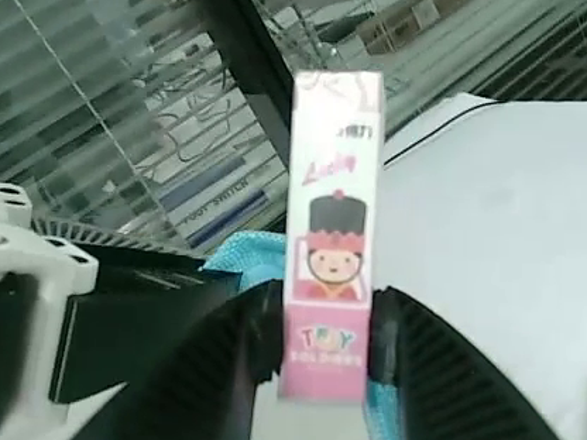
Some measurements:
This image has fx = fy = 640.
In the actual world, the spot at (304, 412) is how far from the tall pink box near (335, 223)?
32.7 cm.
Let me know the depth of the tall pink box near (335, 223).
12.9 cm.
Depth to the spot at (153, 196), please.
80.9 cm.
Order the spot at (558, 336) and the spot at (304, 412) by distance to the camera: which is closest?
The spot at (558, 336).
